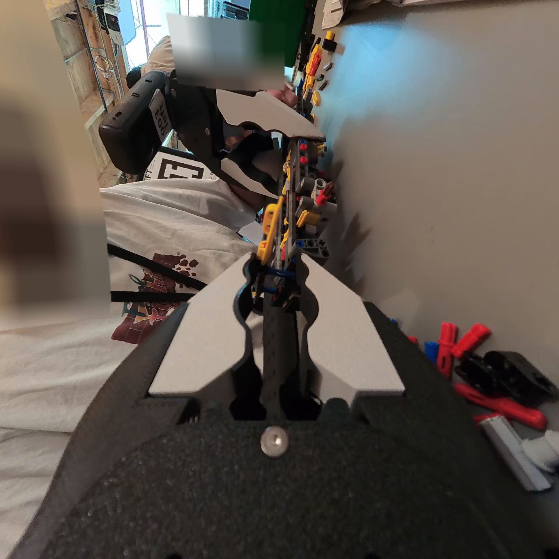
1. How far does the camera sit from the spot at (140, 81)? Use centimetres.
22.0
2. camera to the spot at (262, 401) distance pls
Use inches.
11.0
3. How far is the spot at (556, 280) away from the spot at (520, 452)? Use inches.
1.9
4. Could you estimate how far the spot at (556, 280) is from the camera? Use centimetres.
6.8
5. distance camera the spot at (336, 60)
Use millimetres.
259
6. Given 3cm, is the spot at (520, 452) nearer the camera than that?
no
